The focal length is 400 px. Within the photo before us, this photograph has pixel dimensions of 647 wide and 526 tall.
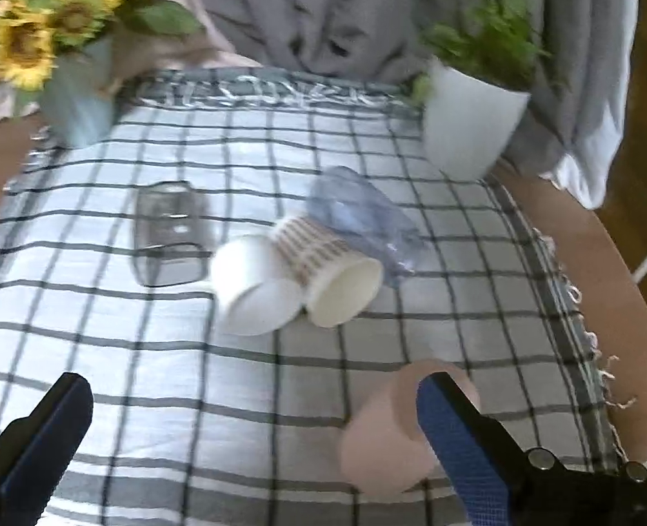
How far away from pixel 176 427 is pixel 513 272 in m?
0.38

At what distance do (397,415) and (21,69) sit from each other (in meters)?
0.48

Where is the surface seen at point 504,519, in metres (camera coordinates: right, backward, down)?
(0.039, -0.062, 0.051)

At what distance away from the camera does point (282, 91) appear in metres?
0.59

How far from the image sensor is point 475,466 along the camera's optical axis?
77 mm

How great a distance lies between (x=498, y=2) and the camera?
1.305 feet

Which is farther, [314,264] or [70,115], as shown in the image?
[70,115]

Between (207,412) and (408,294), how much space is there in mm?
216

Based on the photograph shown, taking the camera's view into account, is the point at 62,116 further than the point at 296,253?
Yes

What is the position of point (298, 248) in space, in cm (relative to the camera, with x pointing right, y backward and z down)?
(-2.1, -33.4, -1.2)

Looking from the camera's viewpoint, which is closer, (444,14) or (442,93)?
(442,93)

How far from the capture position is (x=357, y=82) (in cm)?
59.8

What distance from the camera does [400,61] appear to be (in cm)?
59.5

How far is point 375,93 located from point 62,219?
0.51m

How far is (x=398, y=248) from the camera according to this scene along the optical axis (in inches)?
13.80

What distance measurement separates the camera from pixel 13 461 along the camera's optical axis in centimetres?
5.4

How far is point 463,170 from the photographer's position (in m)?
0.52

